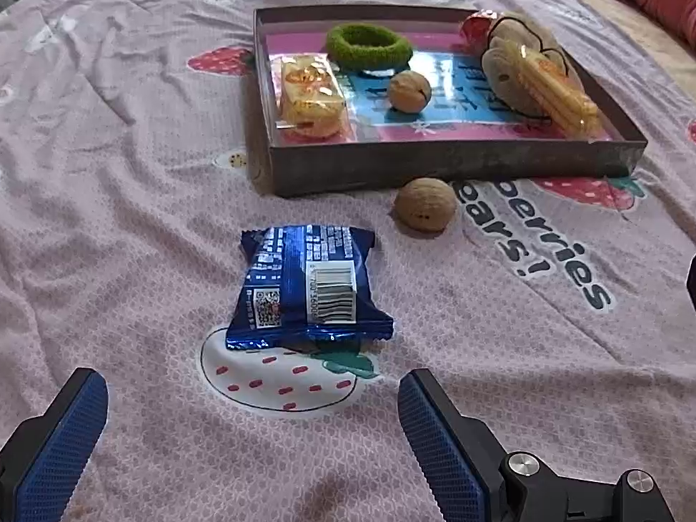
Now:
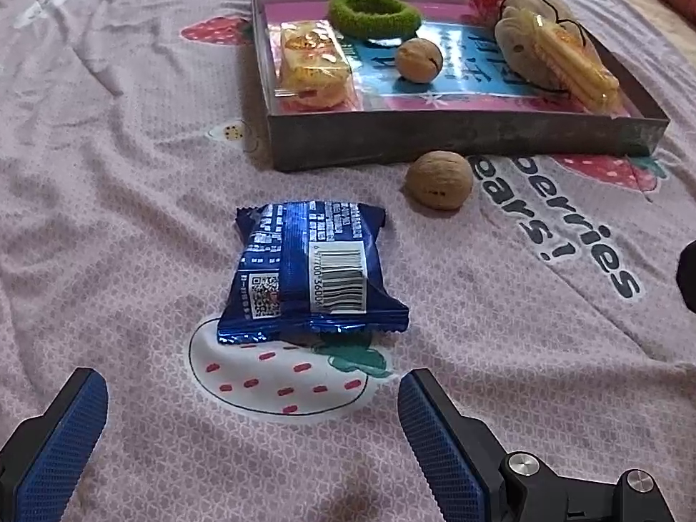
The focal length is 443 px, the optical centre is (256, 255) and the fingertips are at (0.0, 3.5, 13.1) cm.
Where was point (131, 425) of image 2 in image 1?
[151, 419]
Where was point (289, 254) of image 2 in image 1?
[288, 272]
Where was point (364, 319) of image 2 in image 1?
[354, 329]
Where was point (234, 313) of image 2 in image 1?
[240, 323]
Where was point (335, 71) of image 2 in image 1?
[331, 105]
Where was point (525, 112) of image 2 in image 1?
[508, 140]
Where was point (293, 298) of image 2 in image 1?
[292, 310]
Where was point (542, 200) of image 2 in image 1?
[520, 221]
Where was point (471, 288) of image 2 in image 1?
[451, 302]
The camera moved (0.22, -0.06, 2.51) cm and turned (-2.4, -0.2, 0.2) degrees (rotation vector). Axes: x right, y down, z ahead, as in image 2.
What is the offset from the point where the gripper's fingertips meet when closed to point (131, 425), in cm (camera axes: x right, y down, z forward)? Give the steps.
In image 1: (151, 419)
Lens distortion: significant, but it mostly cancels in the depth
Corrected for the turn = (151, 419) rotated by (2.4, 0.2, -0.2) degrees = (155, 398)
Disparity in y = 398 - 425 = -27 px
Pixels from centre = 398 - 255 = 143 px
Depth = (focal length * move down - pixels from centre * move ahead) / disparity = (443 * (-0.06) - 143 * 2.51) / (-27) = (-26.58 - 358.93) / (-27) = -385.51 / (-27) = 14.3 cm
Right of the camera ~ -4.4 cm
Down from the camera ~ 5.9 cm
Offset = (right, down, depth) - fingertips = (-4.4, 5.9, 14.3) - (0.0, 3.5, 13.1) = (-4.4, 2.4, 1.2) cm
Between the fingers? no
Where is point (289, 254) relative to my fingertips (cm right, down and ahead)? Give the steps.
In image 1: (288, 272)
Lens distortion: small
Corrected for the turn = (288, 272) rotated by (2.4, 0.2, -0.2) degrees = (290, 253)
Disparity in x = 290 - 289 = 1 px, too small to triangulate
Depth by eye ~ 17.0 cm
Right of the camera = (x - centre x) * depth / focal length = (289 - 256) * 17.0 / 443 = 1.3 cm
Down from the camera = (y - centre y) * depth / focal length = (254 - 255) * 17.0 / 443 = 0.0 cm
Offset = (right, down, depth) - fingertips = (1.3, 0.0, 17.0) - (0.0, 3.5, 13.1) = (1.3, -3.5, 3.9) cm
Between the fingers? no
